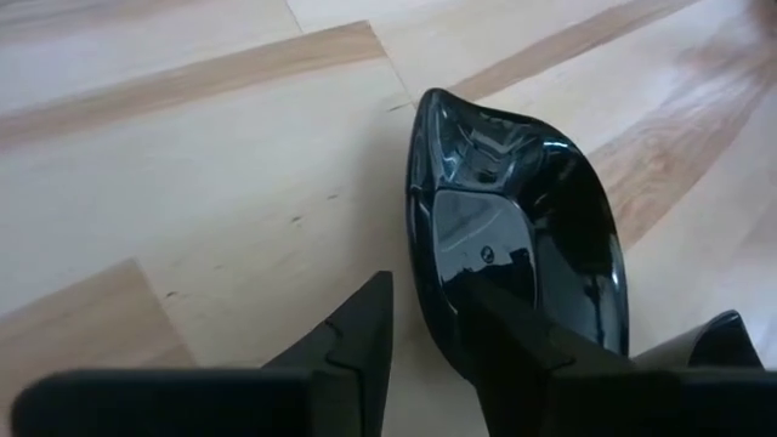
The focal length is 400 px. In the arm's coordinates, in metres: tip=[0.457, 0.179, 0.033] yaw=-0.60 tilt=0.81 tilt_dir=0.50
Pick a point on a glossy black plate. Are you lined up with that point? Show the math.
Glossy black plate: pixel (511, 216)
Where the gripper would land if it went straight down: (421, 288)
Gap right in the picture ≈ 0.035 m
Gap up in the picture ≈ 0.026 m
Picture right, in the arm's axes = (cos(yaw), sin(yaw)) = (cos(-0.60), sin(-0.60)) = (0.825, -0.565)
Picture up, in the arm's axes = (-sin(yaw), cos(yaw)) = (0.565, 0.825)
Move = gap right × picture right + gap up × picture up = 0.035 × (0.825, -0.565) + 0.026 × (0.565, 0.825) = (0.044, 0.002) m
New position = tip + move = (0.457, 0.179) + (0.044, 0.002) = (0.501, 0.181) m
Distance to move = √(0.044² + 0.002²) = 0.044 m
Lined up (within 0.02 m)? 0.044 ≥ 0.02, so no
